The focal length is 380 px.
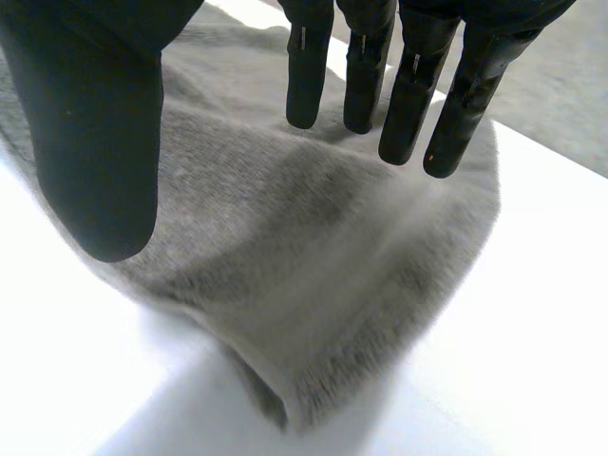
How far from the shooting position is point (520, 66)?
1.758ft

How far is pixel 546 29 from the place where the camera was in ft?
1.656

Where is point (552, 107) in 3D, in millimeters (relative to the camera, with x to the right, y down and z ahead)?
(362, -169, 533)

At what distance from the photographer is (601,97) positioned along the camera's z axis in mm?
498

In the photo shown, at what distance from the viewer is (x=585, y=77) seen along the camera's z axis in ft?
1.641

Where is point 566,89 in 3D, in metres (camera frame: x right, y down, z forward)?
(0.370, -0.188, 0.516)

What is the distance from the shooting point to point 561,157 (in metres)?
0.523

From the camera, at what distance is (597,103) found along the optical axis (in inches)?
19.78

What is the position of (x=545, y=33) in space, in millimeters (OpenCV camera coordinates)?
(335, -262, 507)

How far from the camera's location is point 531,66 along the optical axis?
52.9 centimetres

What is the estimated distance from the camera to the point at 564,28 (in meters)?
0.494

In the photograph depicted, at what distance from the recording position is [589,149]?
52.6cm
